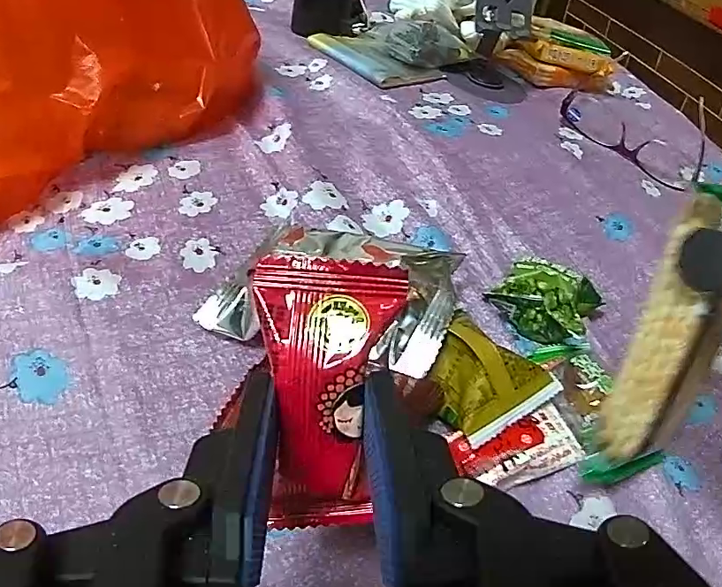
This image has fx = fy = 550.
The point at (481,120) has a depth from the camera of 39.6 cm.
The range from the camera to the point at (304,247) is 23.1 cm.
From the lens, the point at (635,7) is about 99.8 cm away.
As far as I can tell, the point at (577,24) is 121.7 cm from the camera.
